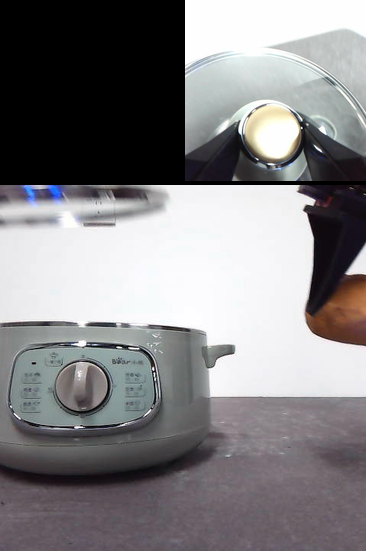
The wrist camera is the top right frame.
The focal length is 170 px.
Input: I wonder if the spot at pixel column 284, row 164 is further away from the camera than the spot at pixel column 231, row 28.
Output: no
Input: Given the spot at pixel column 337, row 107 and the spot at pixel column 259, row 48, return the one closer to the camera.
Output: the spot at pixel column 259, row 48
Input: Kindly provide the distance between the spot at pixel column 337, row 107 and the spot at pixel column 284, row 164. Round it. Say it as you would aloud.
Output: nineteen inches
